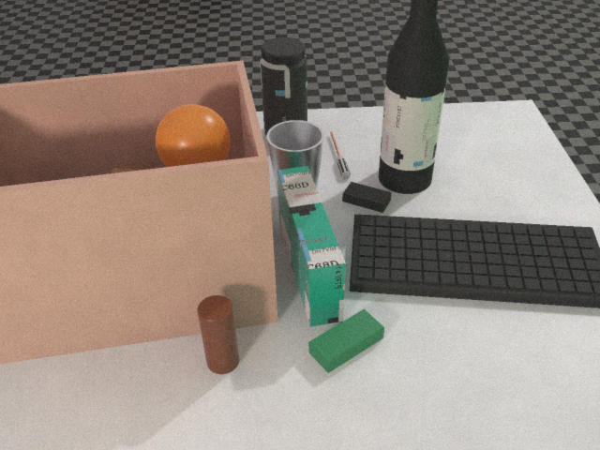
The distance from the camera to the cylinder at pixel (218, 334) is 0.62m.
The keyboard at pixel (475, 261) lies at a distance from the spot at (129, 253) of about 0.40m.
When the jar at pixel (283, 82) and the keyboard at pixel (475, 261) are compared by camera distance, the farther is the jar.
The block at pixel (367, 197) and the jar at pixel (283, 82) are 0.21m apart.
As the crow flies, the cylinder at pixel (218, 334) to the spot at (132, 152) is 0.27m.
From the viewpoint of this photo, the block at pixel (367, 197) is 0.86m away.
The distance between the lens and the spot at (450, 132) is 1.01m.
